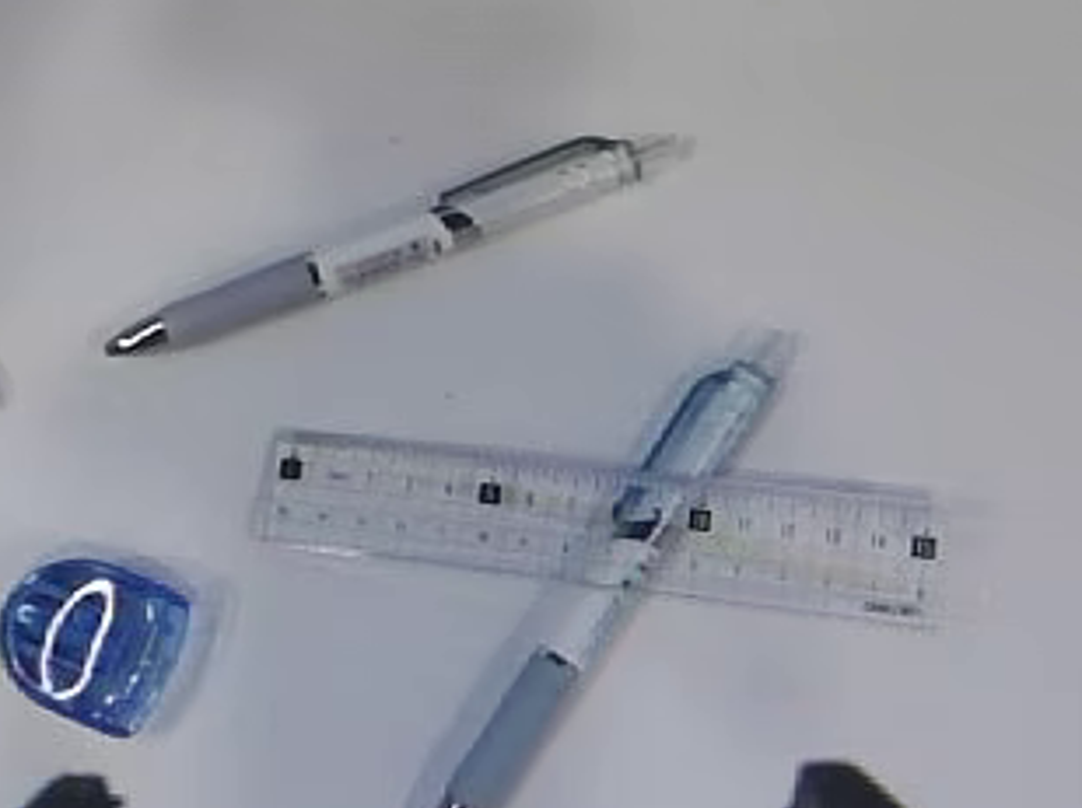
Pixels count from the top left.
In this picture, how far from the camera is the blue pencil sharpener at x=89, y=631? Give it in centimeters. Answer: approx. 39.1 cm
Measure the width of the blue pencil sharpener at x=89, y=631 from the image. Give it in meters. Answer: approx. 0.042 m
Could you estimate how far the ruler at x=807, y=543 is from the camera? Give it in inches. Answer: approx. 15.6 in
